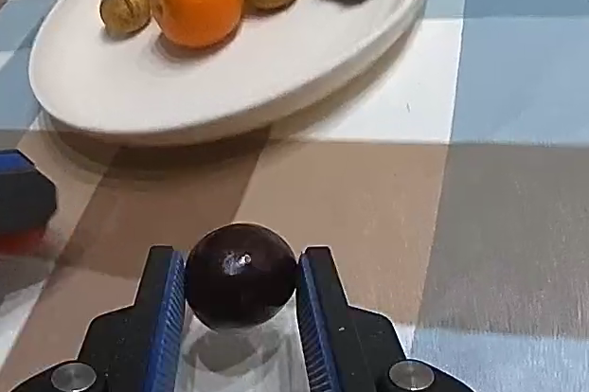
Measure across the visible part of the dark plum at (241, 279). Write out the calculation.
Actual size ≈ 2.4 cm
Opposite edges: (239, 222), (244, 327)
Size in the image = sqrt((244 - 239)^2 + (327 - 222)^2) = 105 px
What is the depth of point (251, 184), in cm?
21.4
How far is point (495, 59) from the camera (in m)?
0.212
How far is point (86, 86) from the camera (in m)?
0.285
